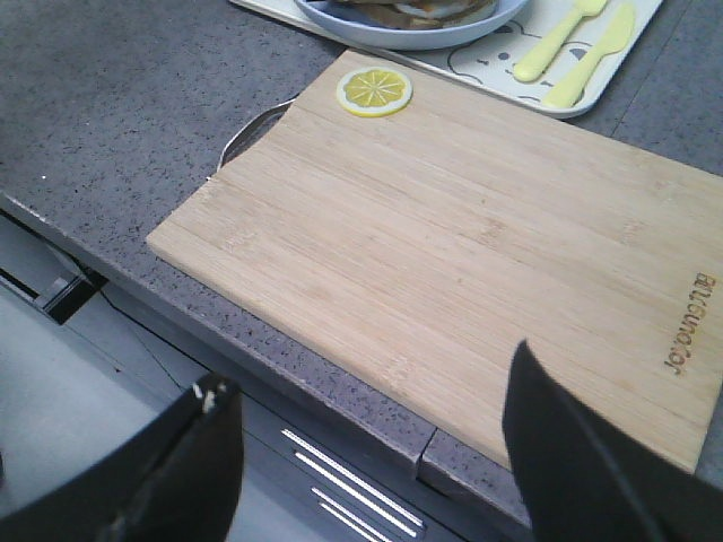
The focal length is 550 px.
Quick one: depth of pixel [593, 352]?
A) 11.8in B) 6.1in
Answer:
A
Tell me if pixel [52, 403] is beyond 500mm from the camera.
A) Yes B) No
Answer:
A
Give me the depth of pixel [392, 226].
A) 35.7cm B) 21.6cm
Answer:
A
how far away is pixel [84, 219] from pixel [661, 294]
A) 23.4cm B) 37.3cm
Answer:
B
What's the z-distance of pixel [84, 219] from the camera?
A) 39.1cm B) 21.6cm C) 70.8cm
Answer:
A
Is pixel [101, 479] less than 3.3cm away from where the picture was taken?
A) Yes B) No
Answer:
B
